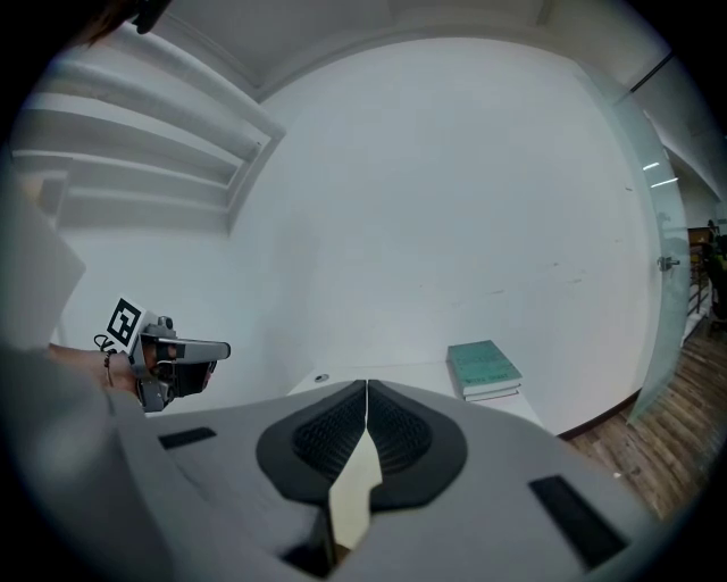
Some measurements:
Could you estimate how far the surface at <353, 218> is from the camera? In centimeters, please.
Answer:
65.8 centimeters.
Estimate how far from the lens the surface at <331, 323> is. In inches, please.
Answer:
29.8 inches.
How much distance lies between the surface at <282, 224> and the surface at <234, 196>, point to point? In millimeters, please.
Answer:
506 millimeters.
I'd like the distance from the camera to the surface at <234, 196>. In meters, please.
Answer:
0.847 meters.
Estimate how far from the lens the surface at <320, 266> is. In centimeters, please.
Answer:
72.9 centimeters.
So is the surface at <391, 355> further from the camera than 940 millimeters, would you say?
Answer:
Nope.
